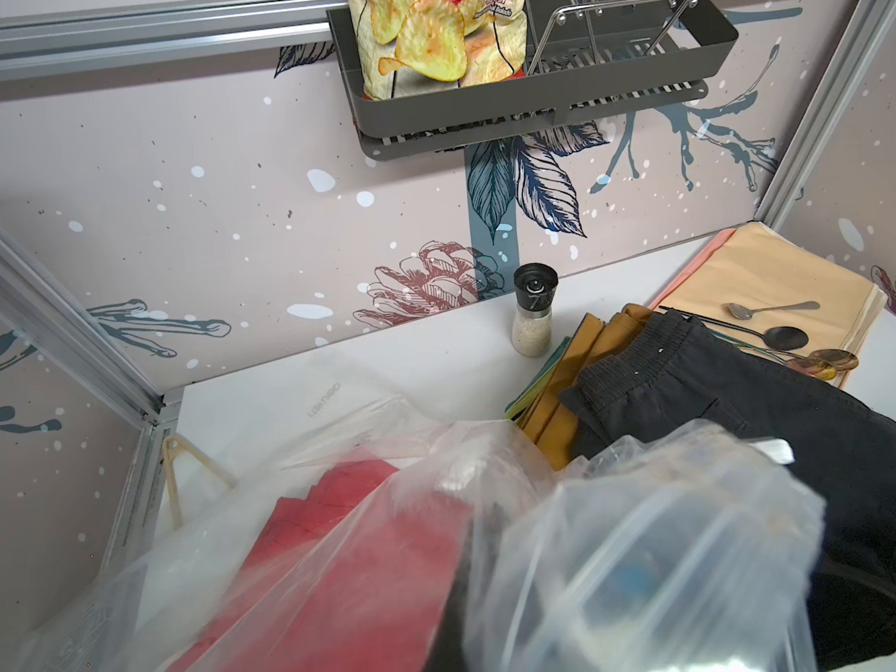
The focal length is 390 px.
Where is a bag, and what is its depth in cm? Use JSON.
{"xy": [439, 30], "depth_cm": 32.2}
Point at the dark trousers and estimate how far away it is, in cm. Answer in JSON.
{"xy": [682, 376], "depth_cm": 39.7}
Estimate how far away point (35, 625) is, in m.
0.396
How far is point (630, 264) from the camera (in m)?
0.757
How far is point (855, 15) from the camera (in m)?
0.620
